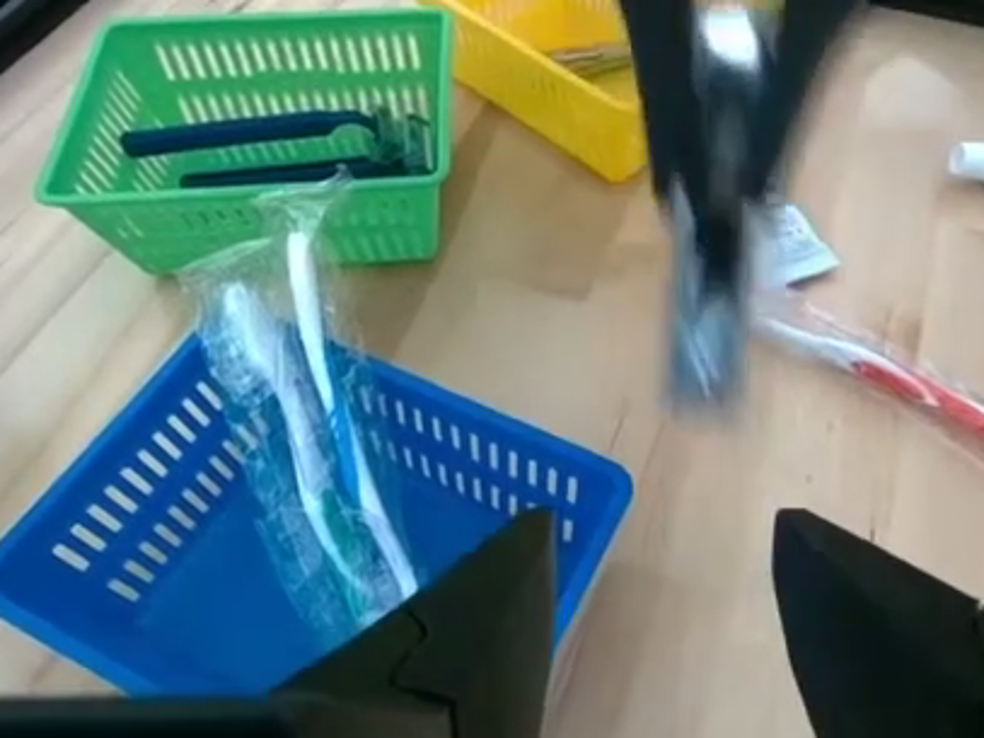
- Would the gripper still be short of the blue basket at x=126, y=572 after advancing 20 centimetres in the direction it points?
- Nope
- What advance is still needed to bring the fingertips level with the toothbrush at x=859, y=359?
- 21.0 centimetres
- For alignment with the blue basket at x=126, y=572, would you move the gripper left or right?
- Left
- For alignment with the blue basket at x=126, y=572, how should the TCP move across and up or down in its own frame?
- Left: 16.3 centimetres and down: 7.9 centimetres
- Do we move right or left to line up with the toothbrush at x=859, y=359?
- Right
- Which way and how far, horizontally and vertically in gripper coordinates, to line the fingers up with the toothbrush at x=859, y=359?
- Right: 9.5 centimetres and down: 3.2 centimetres
